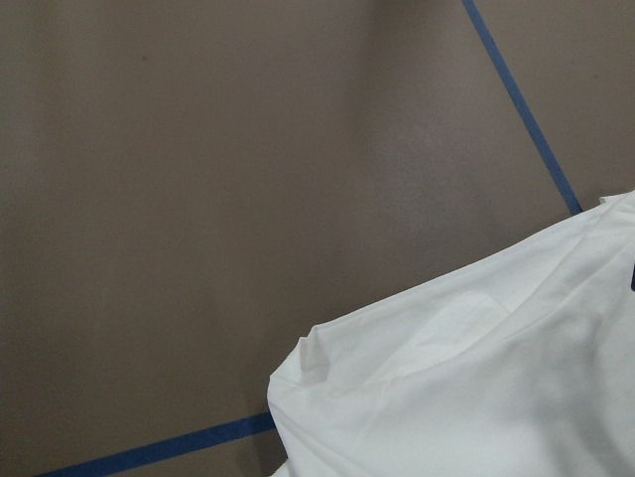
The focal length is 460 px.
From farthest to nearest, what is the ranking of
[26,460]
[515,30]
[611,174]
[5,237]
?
[515,30] > [611,174] > [5,237] > [26,460]

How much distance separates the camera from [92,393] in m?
0.273

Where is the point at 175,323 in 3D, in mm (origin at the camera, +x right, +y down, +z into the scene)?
(-89, 51, 289)

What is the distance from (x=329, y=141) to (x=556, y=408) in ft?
0.752

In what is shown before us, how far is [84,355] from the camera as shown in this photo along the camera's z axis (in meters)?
0.280

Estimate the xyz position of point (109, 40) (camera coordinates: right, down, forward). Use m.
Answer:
(-0.168, -0.162, 0.371)

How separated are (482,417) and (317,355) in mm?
102

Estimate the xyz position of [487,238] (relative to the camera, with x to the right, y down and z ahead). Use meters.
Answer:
(0.116, -0.002, 0.317)

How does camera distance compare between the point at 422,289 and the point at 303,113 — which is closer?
the point at 422,289

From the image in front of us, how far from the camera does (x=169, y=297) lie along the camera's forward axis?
11.62 inches

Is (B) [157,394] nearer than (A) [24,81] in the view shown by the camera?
Yes

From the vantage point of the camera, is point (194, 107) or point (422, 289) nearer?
point (422, 289)

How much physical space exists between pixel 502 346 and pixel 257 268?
0.160 metres

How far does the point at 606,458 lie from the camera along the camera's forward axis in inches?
10.48

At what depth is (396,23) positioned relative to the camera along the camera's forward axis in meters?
0.389

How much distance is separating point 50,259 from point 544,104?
0.378 meters

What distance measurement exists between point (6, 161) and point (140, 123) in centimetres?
9.6

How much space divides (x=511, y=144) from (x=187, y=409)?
29.1cm

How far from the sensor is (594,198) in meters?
0.332

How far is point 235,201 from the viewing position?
32.2cm

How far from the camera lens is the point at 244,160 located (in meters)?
0.334

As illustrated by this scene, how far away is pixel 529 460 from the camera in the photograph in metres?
0.262

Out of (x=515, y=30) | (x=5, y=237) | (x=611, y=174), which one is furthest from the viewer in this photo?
(x=515, y=30)
